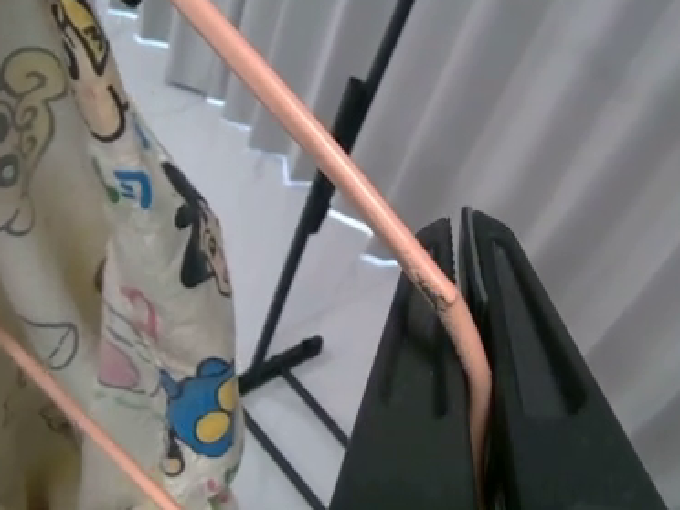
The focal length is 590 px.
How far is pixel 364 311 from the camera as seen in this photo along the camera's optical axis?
5.162ft

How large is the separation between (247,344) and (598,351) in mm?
827

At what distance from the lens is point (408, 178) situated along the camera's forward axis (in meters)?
1.594

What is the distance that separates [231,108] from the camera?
1993mm

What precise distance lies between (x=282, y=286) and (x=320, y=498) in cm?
43.3

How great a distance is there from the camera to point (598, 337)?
52.64 inches

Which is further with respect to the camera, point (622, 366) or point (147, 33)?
point (147, 33)

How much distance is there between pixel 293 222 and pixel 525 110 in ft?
2.442

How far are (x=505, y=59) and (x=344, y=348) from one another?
785mm

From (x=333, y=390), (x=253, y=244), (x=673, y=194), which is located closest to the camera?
(x=673, y=194)

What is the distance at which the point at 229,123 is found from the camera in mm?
1990

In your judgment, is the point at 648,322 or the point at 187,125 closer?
the point at 648,322

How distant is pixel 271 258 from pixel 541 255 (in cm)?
70.7

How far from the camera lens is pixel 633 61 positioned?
1.102 meters

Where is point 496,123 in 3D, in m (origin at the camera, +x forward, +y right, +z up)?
(1.373, 0.375, 0.315)

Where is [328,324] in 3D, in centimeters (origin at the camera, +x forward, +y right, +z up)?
(150.8, -2.5, -17.5)

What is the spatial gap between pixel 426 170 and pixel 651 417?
2.674 ft

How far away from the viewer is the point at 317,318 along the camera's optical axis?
1.513 m

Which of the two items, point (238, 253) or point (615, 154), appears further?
point (238, 253)

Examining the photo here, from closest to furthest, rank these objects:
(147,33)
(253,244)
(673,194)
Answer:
(673,194), (253,244), (147,33)

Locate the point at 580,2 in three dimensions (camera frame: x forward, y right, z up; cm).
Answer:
(113.8, 48.8, 51.4)

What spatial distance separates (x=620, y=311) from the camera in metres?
1.279

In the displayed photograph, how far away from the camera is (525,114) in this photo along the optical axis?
1.309 meters
